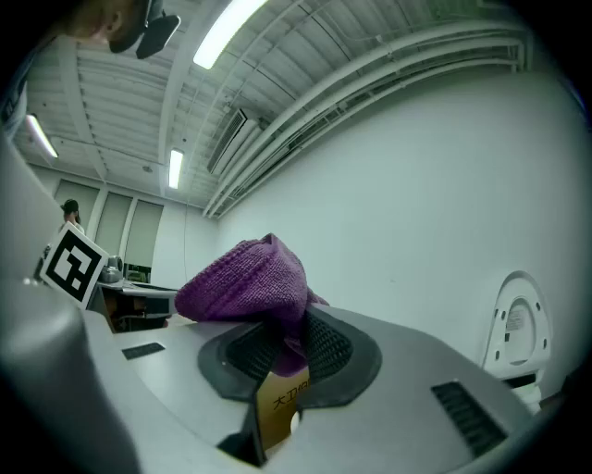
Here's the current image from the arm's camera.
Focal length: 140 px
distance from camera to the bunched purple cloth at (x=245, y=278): 0.08 m
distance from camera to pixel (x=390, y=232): 0.77 m
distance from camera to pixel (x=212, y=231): 3.21 m
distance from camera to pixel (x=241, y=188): 2.25 m
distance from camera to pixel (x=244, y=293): 0.08 m
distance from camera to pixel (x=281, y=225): 1.52 m
